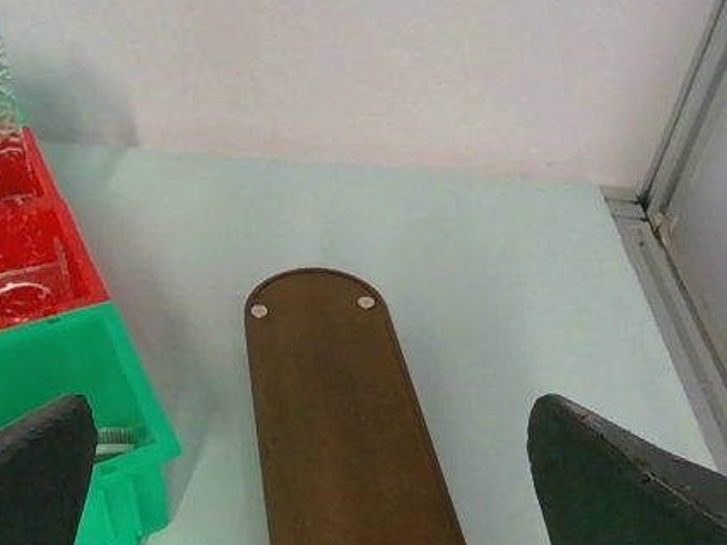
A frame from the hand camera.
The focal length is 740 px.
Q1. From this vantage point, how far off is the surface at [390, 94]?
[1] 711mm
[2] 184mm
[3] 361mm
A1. 1

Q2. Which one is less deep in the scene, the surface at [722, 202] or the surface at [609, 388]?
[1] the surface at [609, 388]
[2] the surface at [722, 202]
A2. 1

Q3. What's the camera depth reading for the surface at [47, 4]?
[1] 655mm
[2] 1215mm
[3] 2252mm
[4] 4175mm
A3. 1

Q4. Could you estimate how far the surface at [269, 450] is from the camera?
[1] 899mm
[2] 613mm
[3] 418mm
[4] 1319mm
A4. 3

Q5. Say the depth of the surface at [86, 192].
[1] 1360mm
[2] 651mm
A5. 2

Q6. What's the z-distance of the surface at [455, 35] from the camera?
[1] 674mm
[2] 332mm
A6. 1

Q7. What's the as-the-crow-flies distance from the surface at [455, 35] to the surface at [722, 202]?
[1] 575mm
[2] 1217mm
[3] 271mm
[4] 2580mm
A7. 3

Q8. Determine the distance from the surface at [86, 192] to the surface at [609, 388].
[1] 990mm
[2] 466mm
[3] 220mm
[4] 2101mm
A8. 2

